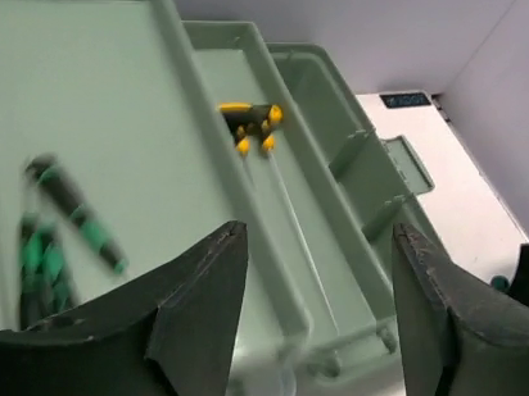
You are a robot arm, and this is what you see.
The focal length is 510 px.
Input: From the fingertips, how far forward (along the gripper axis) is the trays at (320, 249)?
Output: 0.172 m
